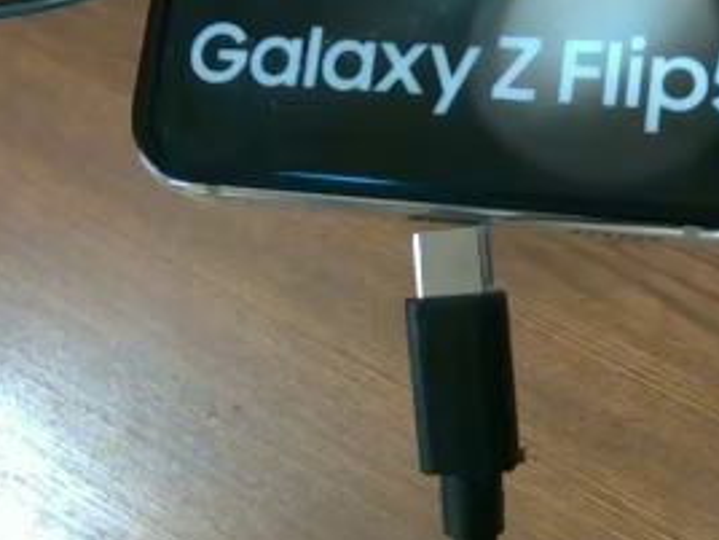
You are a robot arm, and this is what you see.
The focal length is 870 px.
Query: Work out how far the spot at pixel (x=197, y=425) is from the camera's viewpoint. Answer in a sentence.
Result: The spot at pixel (x=197, y=425) lies at roughly 37.3 cm from the camera.
Query: How far into the scene is the spot at pixel (x=435, y=535), counting from the camera? Answer in a sentence.
Result: The spot at pixel (x=435, y=535) appears at a camera distance of 32.7 cm.
Query: Camera-wise, the spot at pixel (x=411, y=9) or the spot at pixel (x=84, y=170), which is closer? Answer in a sentence.
Result: Of the two, the spot at pixel (x=411, y=9) and the spot at pixel (x=84, y=170), the one nearest the camera is the spot at pixel (x=411, y=9).
Query: Distance from the spot at pixel (x=435, y=535) to the spot at pixel (x=411, y=9)? Reply in plain English.
Result: Straight-line distance, the spot at pixel (x=411, y=9) to the spot at pixel (x=435, y=535): 27.1 cm.
Query: Distance of the spot at pixel (x=355, y=232) from the lens? Answer in a sentence.
Result: The camera sees the spot at pixel (x=355, y=232) at a depth of 35.8 cm.
Query: What distance is the spot at pixel (x=446, y=243) from the camera at? Answer in a sentence.
Result: The camera depth at the spot at pixel (x=446, y=243) is 9.2 cm.
Query: Work out how far the spot at pixel (x=248, y=433) is from the camera's viewpoint. Answer in a sentence.
Result: The spot at pixel (x=248, y=433) lies at roughly 36.4 cm from the camera.
Query: how far apart the spot at pixel (x=197, y=425) and the spot at pixel (x=248, y=433)
Answer in a sentence.
Result: Taking depth into account, the spot at pixel (x=197, y=425) and the spot at pixel (x=248, y=433) are 2.4 cm apart.
